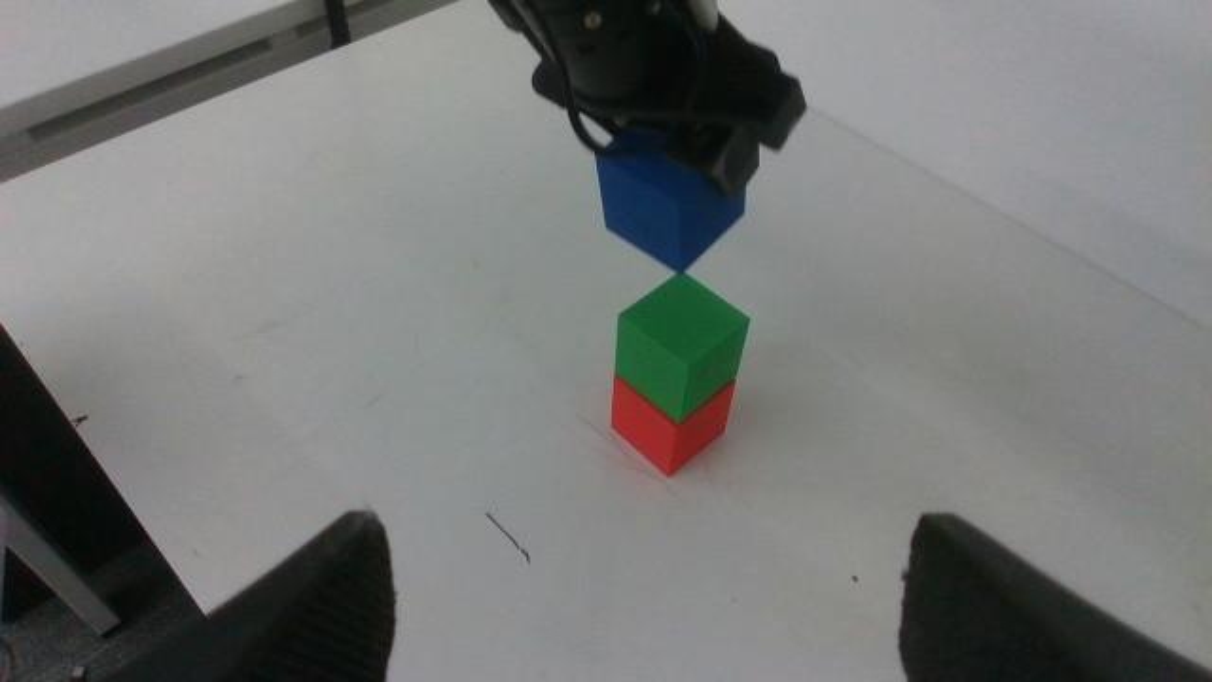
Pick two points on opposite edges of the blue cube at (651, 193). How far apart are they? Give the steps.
Real size ~ 7.0 cm
Endpoints: (597, 155), (716, 240)
Size in pixels = sqrt((716 - 597)**2 + (240 - 155)**2) = 146 px
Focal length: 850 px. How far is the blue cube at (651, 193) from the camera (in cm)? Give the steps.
Distance = focal length * real size / size in pixels = 850 * 7.0 / 146 = 40.8 cm
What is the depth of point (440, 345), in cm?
55.6
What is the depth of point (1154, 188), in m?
0.595
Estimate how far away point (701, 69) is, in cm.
31.6
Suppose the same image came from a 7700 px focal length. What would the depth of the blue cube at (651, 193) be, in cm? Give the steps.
Distance = focal length * real size / size in pixels = 7700 * 7.0 / 146 = 369.2 cm
